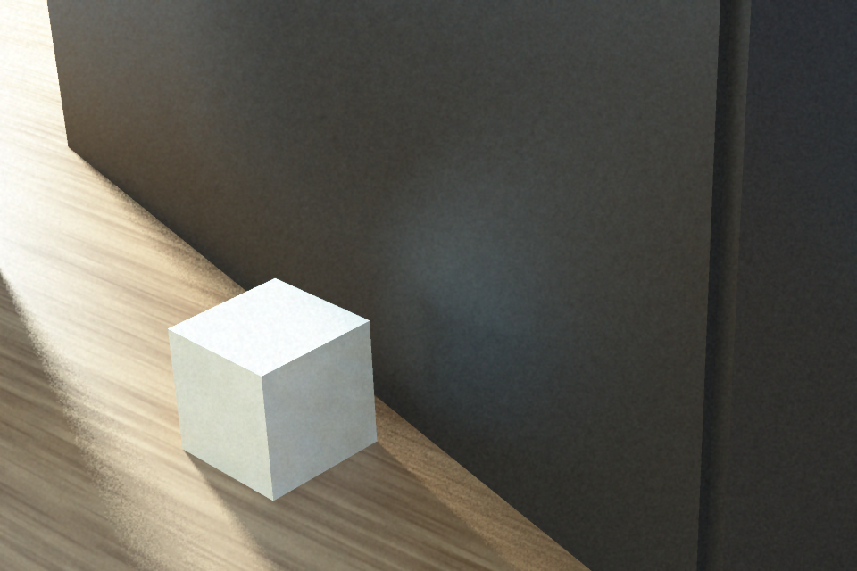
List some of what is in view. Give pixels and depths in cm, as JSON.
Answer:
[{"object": "block", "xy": [274, 386], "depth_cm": 57.0}]

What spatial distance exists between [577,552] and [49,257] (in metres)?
0.315

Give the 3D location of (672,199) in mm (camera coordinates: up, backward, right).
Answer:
(23, -455, 64)

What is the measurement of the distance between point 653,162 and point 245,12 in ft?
0.786

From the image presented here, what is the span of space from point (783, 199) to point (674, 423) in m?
0.076

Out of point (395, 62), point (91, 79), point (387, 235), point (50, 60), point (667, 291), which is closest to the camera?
point (667, 291)

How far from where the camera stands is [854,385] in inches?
19.35

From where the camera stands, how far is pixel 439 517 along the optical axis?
1.887 ft

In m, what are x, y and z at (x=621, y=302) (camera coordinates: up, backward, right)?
(-0.005, -0.489, 0.055)

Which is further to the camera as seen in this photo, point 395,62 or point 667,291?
point 395,62

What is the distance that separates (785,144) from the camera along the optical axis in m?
0.438

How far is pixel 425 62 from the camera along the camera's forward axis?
54.4 cm

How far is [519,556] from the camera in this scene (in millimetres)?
554

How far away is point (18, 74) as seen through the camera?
0.968m

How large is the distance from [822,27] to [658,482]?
0.471 ft

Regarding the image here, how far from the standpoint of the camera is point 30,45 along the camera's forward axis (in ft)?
3.317

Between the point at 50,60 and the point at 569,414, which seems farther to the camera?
the point at 50,60

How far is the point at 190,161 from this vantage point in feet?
2.415
